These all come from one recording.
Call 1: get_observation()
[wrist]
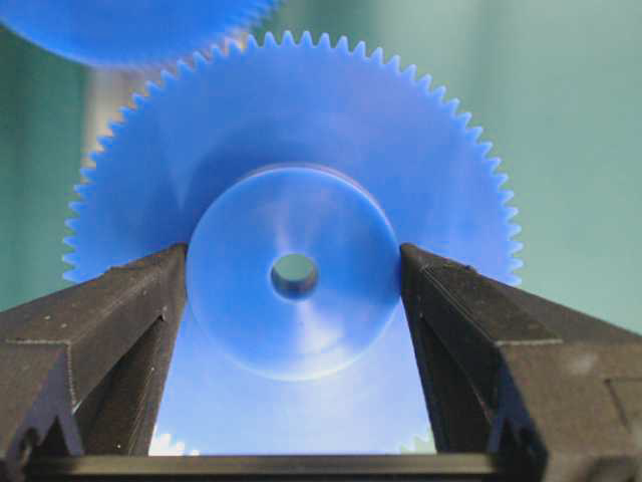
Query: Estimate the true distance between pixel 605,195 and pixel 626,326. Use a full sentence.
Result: The actual distance between pixel 605,195 and pixel 626,326 is close to 6.6 centimetres.
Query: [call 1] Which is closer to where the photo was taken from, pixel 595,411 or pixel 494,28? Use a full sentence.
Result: Measured from the camera, the closer of pixel 595,411 and pixel 494,28 is pixel 595,411.
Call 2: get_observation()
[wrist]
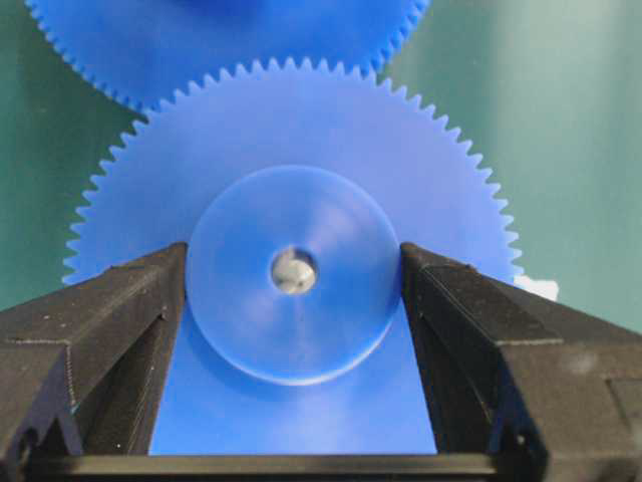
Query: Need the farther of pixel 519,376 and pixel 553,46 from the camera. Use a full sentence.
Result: Of pixel 519,376 and pixel 553,46, the more remote from the camera is pixel 553,46.
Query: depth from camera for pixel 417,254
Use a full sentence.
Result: Pixel 417,254 lies at roughly 15.5 centimetres from the camera.
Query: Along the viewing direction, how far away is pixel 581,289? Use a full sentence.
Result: The camera depth at pixel 581,289 is 26.4 centimetres.
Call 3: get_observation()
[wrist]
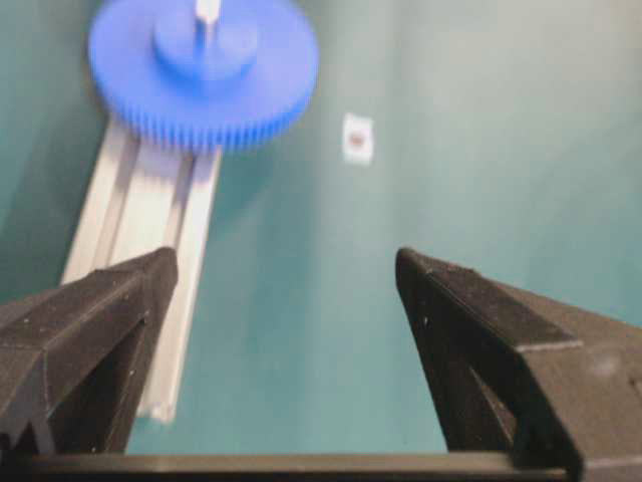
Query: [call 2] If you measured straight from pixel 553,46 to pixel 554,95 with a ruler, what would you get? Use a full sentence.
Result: Pixel 553,46 and pixel 554,95 are 2.0 centimetres apart.
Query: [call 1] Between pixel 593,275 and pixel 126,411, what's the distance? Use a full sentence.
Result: The actual distance between pixel 593,275 and pixel 126,411 is close to 25.7 centimetres.
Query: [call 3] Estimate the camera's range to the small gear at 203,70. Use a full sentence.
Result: The distance between the lens and the small gear at 203,70 is 33.8 centimetres.
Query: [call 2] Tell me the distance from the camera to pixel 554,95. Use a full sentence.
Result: The distance between the lens and pixel 554,95 is 25.9 centimetres.
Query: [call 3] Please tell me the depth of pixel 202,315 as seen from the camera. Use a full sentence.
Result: Seen from the camera, pixel 202,315 lies at a depth of 33.4 centimetres.
